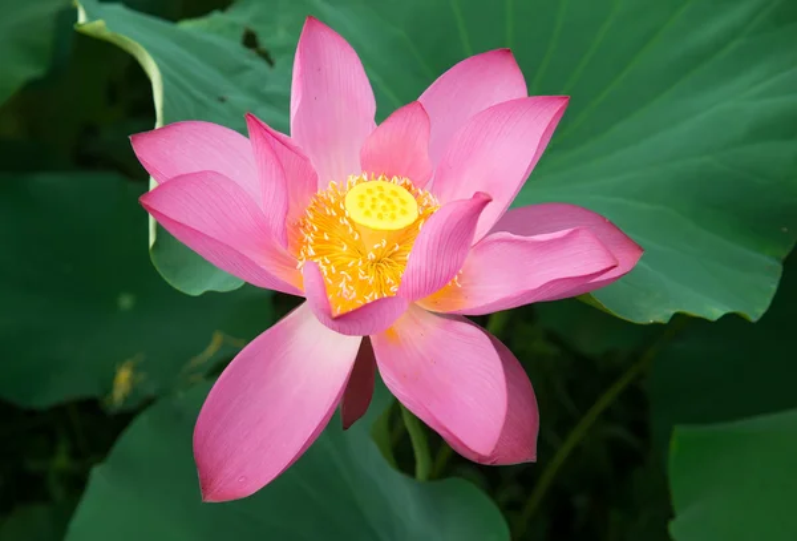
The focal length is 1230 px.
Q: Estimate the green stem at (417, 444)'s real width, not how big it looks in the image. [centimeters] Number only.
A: 0.8
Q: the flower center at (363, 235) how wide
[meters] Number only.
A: 0.060
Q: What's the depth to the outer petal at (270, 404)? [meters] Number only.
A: 0.470
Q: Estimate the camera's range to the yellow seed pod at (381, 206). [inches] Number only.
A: 20.3
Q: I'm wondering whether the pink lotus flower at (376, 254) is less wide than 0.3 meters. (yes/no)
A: yes
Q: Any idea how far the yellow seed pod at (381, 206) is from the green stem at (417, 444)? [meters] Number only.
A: 0.132
